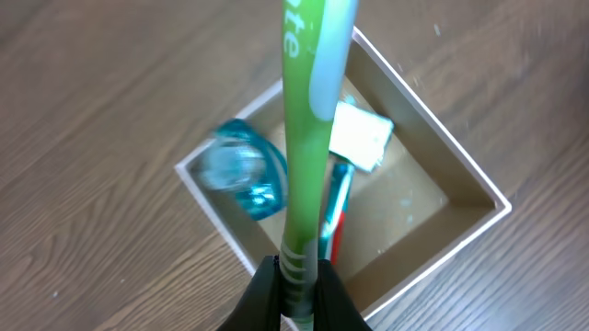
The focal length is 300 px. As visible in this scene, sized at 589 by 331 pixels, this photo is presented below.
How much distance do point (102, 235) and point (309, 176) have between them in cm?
38.2

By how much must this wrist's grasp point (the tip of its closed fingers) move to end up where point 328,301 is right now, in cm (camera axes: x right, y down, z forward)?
(0.8, -0.4, -3.0)

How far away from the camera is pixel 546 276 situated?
1.005 feet

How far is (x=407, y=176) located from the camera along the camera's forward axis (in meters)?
0.326

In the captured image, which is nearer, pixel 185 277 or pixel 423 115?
pixel 423 115

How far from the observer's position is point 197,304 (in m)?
0.339

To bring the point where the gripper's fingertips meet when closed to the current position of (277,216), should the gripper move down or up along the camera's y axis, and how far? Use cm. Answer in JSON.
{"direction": "down", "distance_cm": 2.2}

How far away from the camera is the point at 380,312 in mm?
320

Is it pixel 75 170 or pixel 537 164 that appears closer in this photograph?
pixel 537 164

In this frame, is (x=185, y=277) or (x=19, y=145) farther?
(x=19, y=145)

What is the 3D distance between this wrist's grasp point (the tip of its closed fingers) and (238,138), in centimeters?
12.6

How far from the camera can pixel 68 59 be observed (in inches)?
14.88

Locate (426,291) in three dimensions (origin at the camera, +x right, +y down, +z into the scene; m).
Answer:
(0.140, 0.133, 0.317)

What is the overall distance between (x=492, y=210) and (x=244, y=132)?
0.649 feet

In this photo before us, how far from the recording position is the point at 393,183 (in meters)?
0.326

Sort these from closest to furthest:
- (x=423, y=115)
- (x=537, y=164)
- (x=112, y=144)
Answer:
(x=423, y=115) → (x=537, y=164) → (x=112, y=144)

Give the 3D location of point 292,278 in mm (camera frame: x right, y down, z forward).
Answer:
(-1, 30, 80)

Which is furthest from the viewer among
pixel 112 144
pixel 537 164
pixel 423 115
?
pixel 112 144

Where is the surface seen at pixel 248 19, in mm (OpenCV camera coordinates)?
(-56, -176, 357)

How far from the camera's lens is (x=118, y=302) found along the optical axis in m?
0.348

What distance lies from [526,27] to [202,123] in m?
0.379

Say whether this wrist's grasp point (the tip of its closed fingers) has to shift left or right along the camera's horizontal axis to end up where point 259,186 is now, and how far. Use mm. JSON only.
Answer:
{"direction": "left", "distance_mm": 24}

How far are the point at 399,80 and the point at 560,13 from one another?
0.245m

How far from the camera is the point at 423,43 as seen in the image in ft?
1.097

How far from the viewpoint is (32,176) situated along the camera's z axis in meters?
0.372

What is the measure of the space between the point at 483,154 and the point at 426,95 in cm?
8.8

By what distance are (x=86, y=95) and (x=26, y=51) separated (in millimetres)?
107
